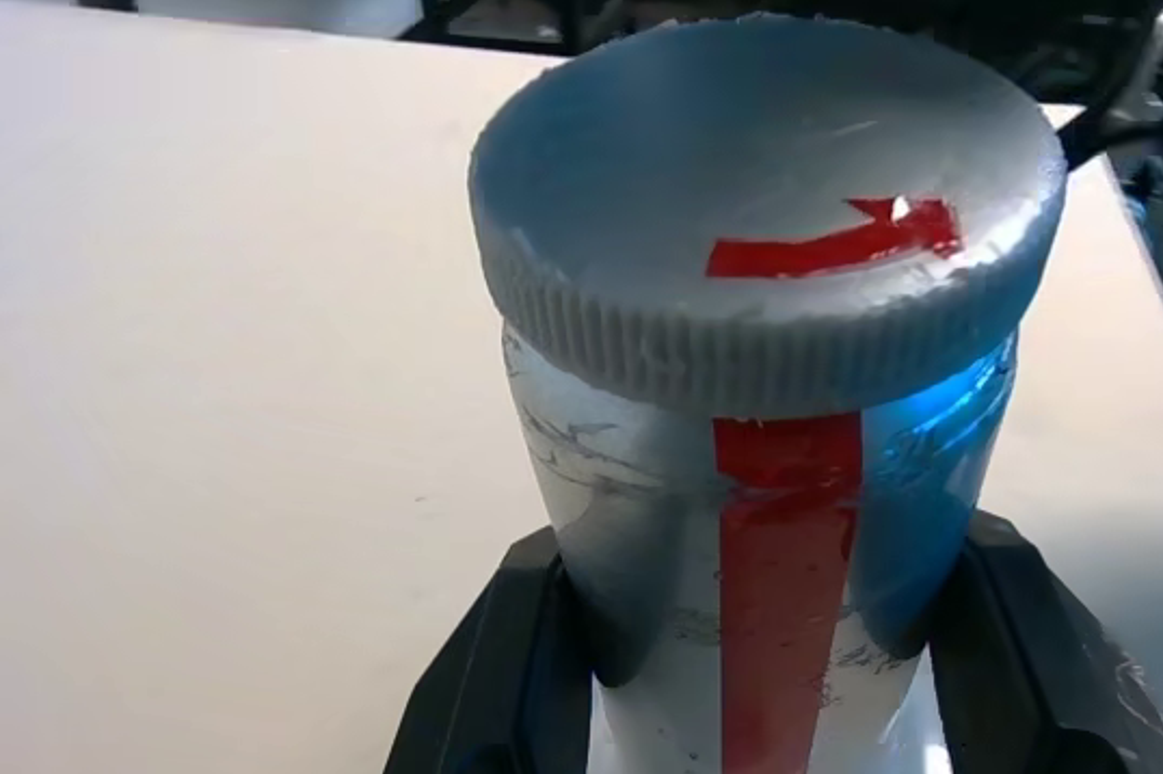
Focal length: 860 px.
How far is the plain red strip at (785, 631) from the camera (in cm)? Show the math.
Physical span ≈ 1.2 cm
Edges: (721, 633), (834, 631)
Span in the image = sqrt((834 - 721)^2 + (633 - 631)^2) = 113 px
Depth = focal length * physical span / span in the image = 860 * 1.2 / 113 = 9.1 cm
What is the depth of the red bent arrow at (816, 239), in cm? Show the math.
Physical span ≈ 1.9 cm
Edges: (709, 256), (957, 218)
Span in the image = sqrt((957 - 709)^2 + (256 - 218)^2) = 251 px
Depth = focal length * physical span / span in the image = 860 * 1.9 / 251 = 6.5 cm
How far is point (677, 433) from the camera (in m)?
0.070
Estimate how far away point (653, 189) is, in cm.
6.9
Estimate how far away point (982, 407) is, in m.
0.077
